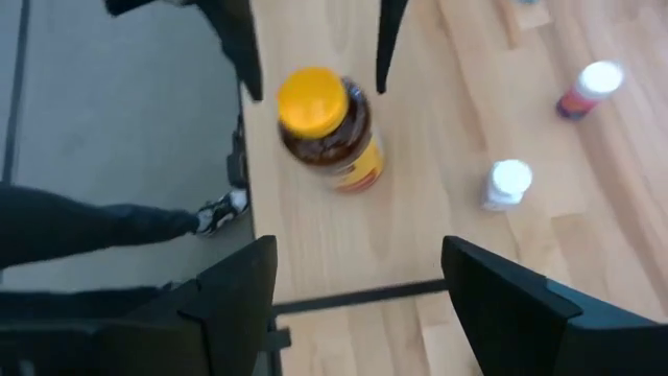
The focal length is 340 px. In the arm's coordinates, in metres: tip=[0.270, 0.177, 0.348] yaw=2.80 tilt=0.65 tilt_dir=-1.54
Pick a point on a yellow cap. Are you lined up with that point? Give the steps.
Yellow cap: at (311, 92)
Spot straight below the gripper: (406, 265)
Gap right in the picture ≈ -0.046 m
Gap up in the picture ≈ 0.105 m
Picture right, in the arm's axes = (cos(yaw), sin(yaw)) = (cos(2.80), sin(2.80)) = (-0.942, 0.335)
Picture up, in the arm's axes = (-sin(yaw), cos(yaw)) = (-0.335, -0.942)
Move = gap right × picture right + gap up × picture up = -0.046 × (-0.942, 0.335) + 0.105 × (-0.335, -0.942) = (0.008, -0.114) m
New position = tip + move = (0.270, 0.177) + (0.008, -0.114) = (0.278, 0.063) m
Distance to move = √(0.008² + (-0.114)²) = 0.114 m
Lined up (within 0.02 m)? 0.114 ≥ 0.02, so no
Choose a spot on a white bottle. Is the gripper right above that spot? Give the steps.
White bottle: at (511, 177)
Spot straight below the gripper: (406, 265)
Gap right in the picture ≈ 0.113 m
Gap up in the picture ≈ 0.095 m
Picture right, in the arm's axes = (cos(yaw), sin(yaw)) = (cos(2.80), sin(2.80)) = (-0.942, 0.335)
Picture up, in the arm's axes = (-sin(yaw), cos(yaw)) = (-0.335, -0.942)
Move = gap right × picture right + gap up × picture up = 0.113 × (-0.942, 0.335) + 0.095 × (-0.335, -0.942) = (-0.138, -0.052) m
New position = tip + move = (0.270, 0.177) + (-0.138, -0.052) = (0.132, 0.125) m
Distance to move = √((-0.138)² + (-0.052)²) = 0.147 m
Lined up (within 0.02 m)? 0.147 ≥ 0.02, so no
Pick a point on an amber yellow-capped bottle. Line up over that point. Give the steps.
Amber yellow-capped bottle: at (328, 136)
Spot straight below the gripper: (406, 265)
Gap right in the picture ≈ -0.040 m
Gap up in the picture ≈ 0.081 m
Picture right, in the arm's axes = (cos(yaw), sin(yaw)) = (cos(2.80), sin(2.80)) = (-0.942, 0.335)
Picture up, in the arm's axes = (-sin(yaw), cos(yaw)) = (-0.335, -0.942)
Move = gap right × picture right + gap up × picture up = -0.040 × (-0.942, 0.335) + 0.081 × (-0.335, -0.942) = (0.011, -0.090) m
New position = tip + move = (0.270, 0.177) + (0.011, -0.090) = (0.281, 0.087) m
Distance to move = √(0.011² + (-0.090)²) = 0.091 m
Lined up before the move (within 0.02 m)? 0.091 ≥ 0.02, so no
